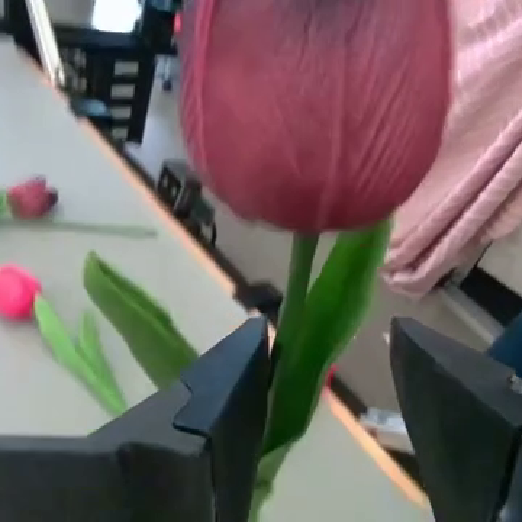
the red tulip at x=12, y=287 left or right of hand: left
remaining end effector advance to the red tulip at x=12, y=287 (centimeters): 22.7
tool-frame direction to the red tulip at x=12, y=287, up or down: down
